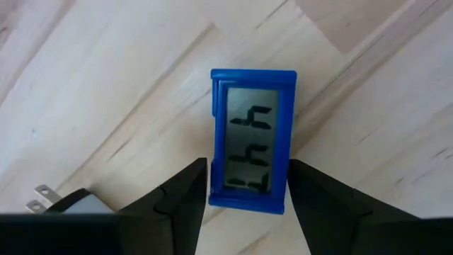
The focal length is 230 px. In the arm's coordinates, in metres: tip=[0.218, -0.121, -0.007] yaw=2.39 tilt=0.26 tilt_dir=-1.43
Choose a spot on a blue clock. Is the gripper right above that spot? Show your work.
Blue clock: pixel (253, 93)
Where the gripper would land: (249, 168)
Error right in the picture ~ 0.002 m
Error up in the picture ~ 0.036 m
Picture right, in the arm's axes = (cos(yaw), sin(yaw)) = (cos(2.39), sin(2.39)) = (-0.731, 0.683)
Picture up, in the arm's axes = (-sin(yaw), cos(yaw)) = (-0.683, -0.731)
Move = error right * picture right + error up * picture up = 0.002 * (-0.731, 0.683) + 0.036 * (-0.683, -0.731) = (-0.026, -0.025) m
Goal = tip + move = (0.218, -0.121) + (-0.026, -0.025) = (0.192, -0.146) m
Length of the move = sqrt((-0.026)**2 + (-0.025)**2) = 0.036 m
Lined up (within 0.02 m)? 0.036 >= 0.02, so no
